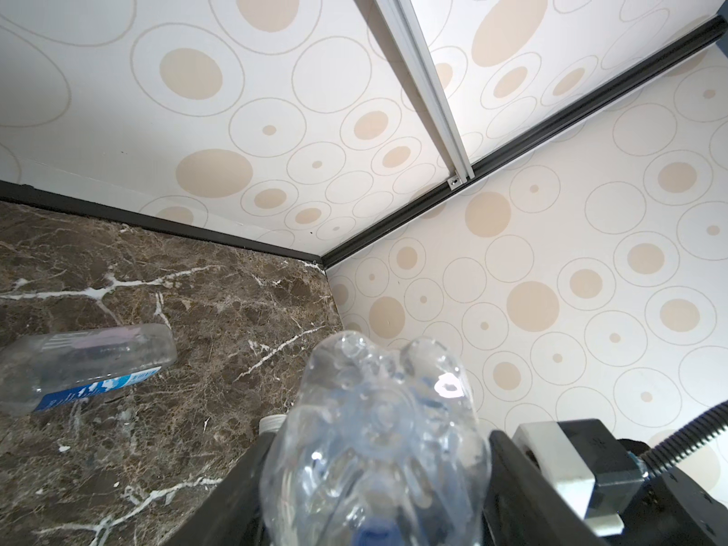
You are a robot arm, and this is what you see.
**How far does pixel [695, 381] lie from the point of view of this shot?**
around 52.7 centimetres

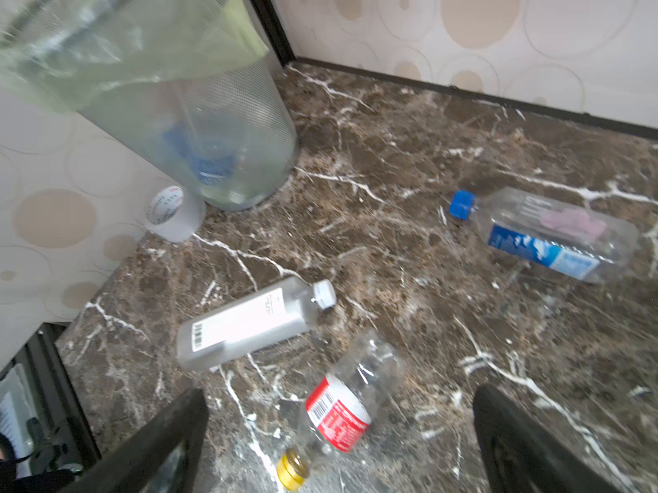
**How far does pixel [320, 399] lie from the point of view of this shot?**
around 26.8 centimetres

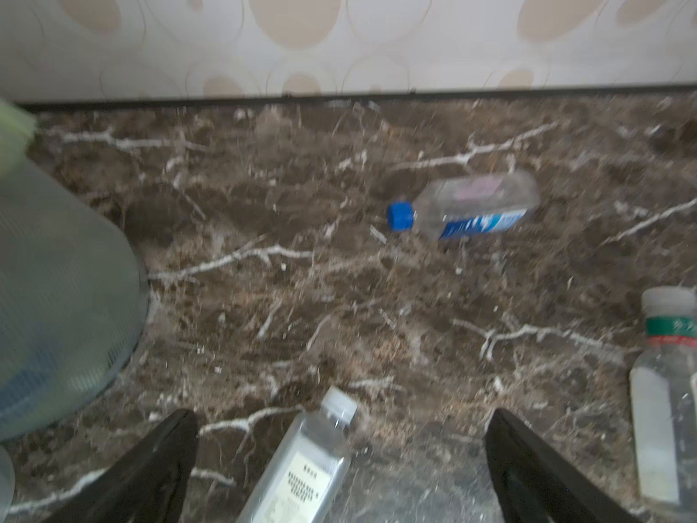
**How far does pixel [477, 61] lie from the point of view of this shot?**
around 43.5 centimetres

